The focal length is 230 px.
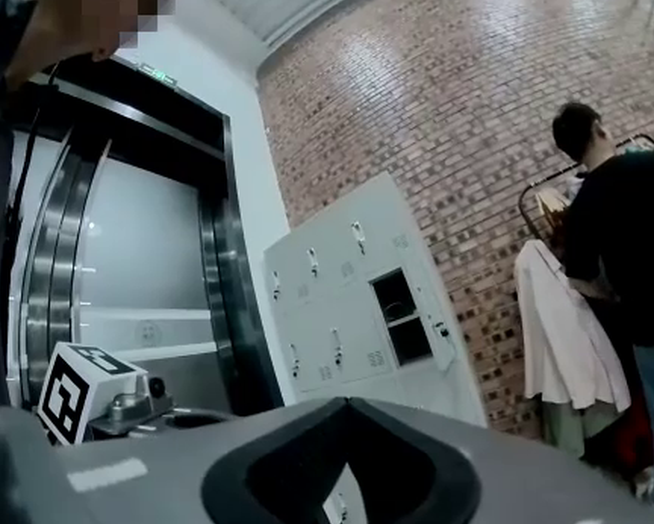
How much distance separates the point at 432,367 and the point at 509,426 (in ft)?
2.463

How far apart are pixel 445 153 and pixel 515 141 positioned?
1.505 ft

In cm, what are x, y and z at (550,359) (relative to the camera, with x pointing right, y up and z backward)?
(89.2, -37.9, -62.1)

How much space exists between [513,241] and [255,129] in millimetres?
2586

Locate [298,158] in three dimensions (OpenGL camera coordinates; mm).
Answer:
(-269, 966, -2059)

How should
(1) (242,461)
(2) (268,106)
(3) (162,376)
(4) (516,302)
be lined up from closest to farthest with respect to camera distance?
(1) (242,461) → (3) (162,376) → (4) (516,302) → (2) (268,106)

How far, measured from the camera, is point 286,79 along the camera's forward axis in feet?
8.311

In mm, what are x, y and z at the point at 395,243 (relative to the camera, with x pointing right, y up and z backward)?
(307, 88, -994)

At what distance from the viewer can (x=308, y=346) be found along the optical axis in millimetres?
1160

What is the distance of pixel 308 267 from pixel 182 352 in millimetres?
793

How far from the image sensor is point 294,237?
133.9 cm

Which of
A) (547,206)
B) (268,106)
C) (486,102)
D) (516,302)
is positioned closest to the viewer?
(547,206)

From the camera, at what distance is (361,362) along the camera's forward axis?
0.983m

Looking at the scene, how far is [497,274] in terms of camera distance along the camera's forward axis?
3.475 feet

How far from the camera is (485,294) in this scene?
3.539 feet

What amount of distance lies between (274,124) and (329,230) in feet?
6.324

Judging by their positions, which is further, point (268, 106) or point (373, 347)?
point (268, 106)

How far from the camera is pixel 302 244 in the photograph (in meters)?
1.294

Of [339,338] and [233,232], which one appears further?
[233,232]

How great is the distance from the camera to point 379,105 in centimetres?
169.2

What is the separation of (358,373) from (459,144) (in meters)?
1.520

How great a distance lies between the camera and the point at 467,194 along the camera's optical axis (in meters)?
1.218

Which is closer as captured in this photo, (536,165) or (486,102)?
(536,165)
